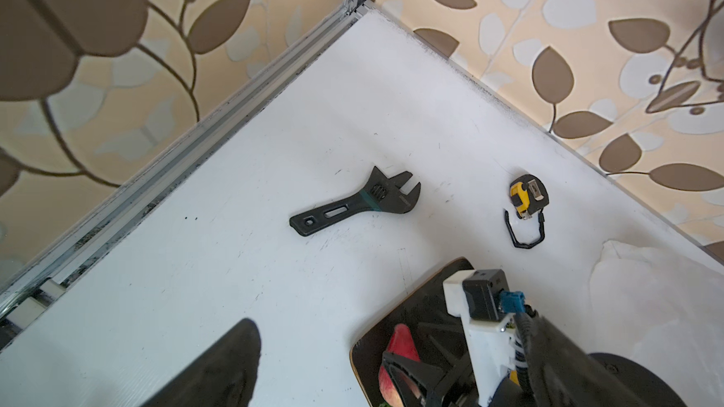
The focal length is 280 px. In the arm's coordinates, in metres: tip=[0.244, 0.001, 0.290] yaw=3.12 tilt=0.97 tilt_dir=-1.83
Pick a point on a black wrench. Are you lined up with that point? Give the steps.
Black wrench: at (360, 203)
Going straight down, the gripper lands at: (314, 329)
Error right in the image ≈ 0.045 m
Error up in the image ≈ 0.152 m
Image right, in the arm's axes = (cos(yaw), sin(yaw)) = (cos(3.12), sin(3.12)) = (-1.000, 0.022)
Image up, in the arm's axes = (-sin(yaw), cos(yaw)) = (-0.022, -1.000)
Move = error right · image right + error up · image up = 0.045 · (-1.000, 0.022) + 0.152 · (-0.022, -1.000) = (-0.048, -0.151) m
Target = tip + move = (0.244, 0.001) + (-0.048, -0.151) = (0.196, -0.150) m
Distance to move = √((-0.048)² + (-0.151)²) = 0.158 m
Lined up (within 0.02 m)? 0.158 ≥ 0.02, so no
